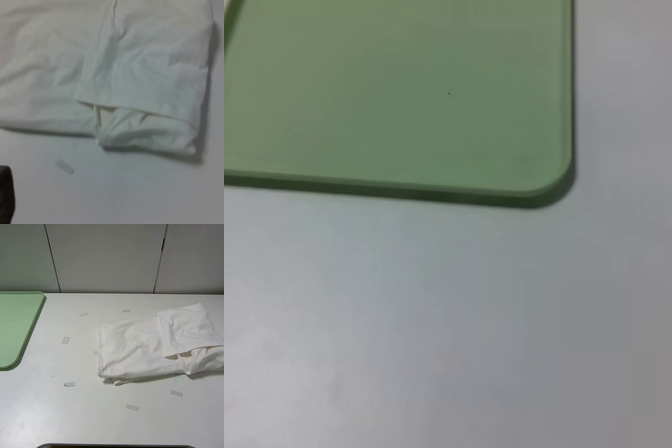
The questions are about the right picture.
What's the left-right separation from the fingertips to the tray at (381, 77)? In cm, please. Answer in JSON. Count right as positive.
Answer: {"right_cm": -4.2}
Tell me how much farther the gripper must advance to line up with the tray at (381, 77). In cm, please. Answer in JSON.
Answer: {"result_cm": 35.2}
